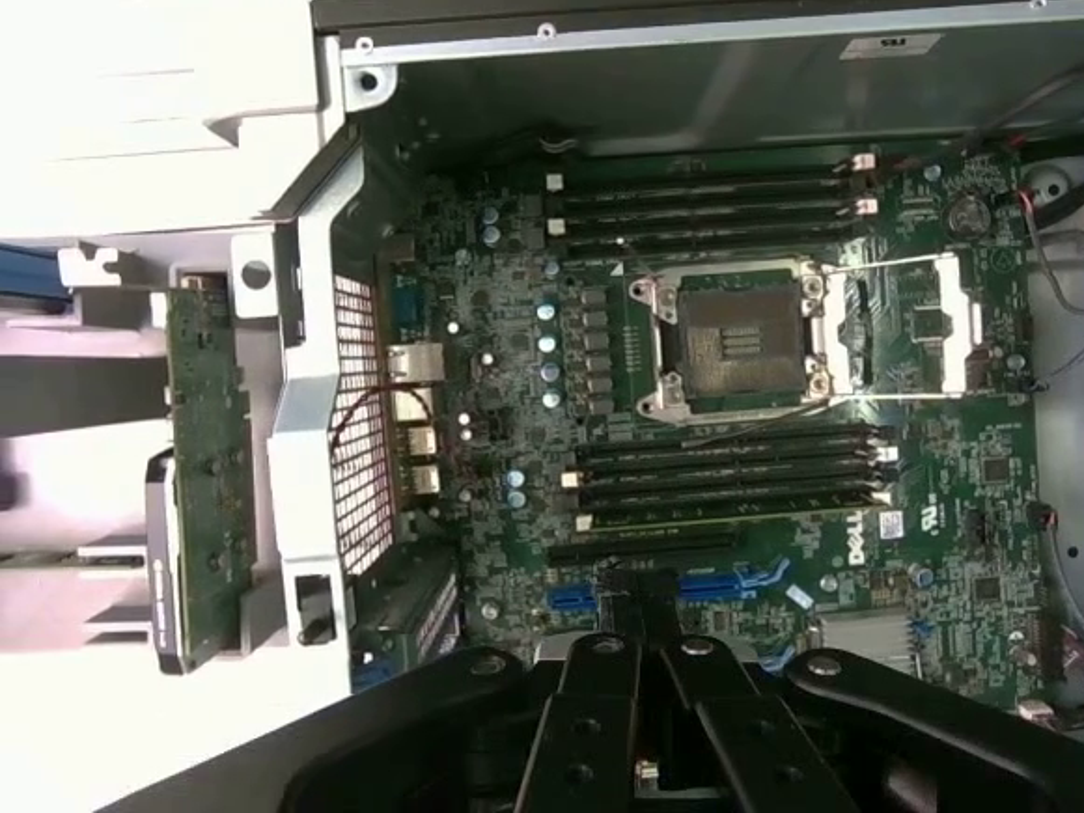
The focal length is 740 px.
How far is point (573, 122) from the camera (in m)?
0.302
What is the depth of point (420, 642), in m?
0.263
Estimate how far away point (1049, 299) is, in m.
0.358
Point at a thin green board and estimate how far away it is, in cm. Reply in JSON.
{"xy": [208, 459], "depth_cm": 30.6}
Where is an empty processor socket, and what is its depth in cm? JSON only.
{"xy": [728, 338], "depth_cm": 34.9}
